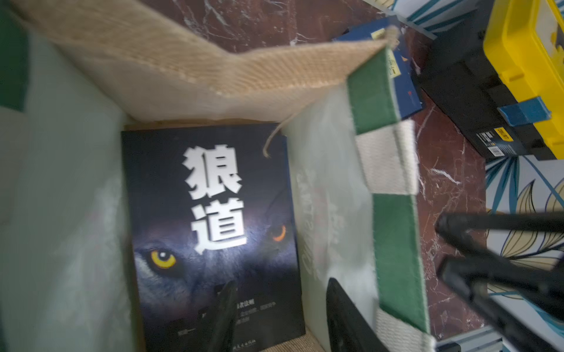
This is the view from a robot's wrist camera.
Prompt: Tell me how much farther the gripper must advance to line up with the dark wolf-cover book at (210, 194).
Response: I'd say 9.7 cm.

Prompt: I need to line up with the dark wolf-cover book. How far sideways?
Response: 6.7 cm to the left, more or less.

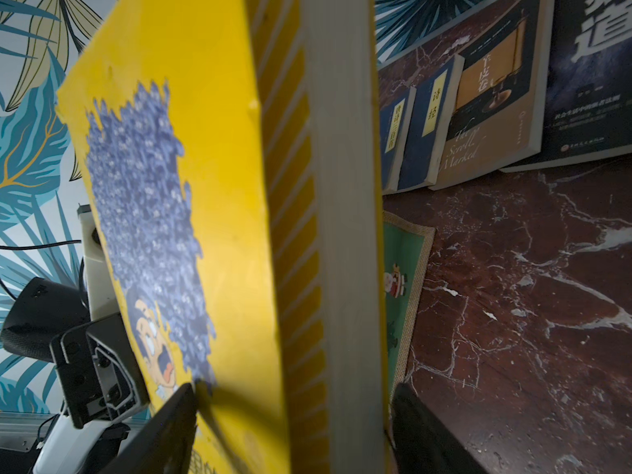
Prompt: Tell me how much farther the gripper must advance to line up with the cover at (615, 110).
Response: I'd say 20.0 cm.

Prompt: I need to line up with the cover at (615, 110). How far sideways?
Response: 28.2 cm to the right, more or less.

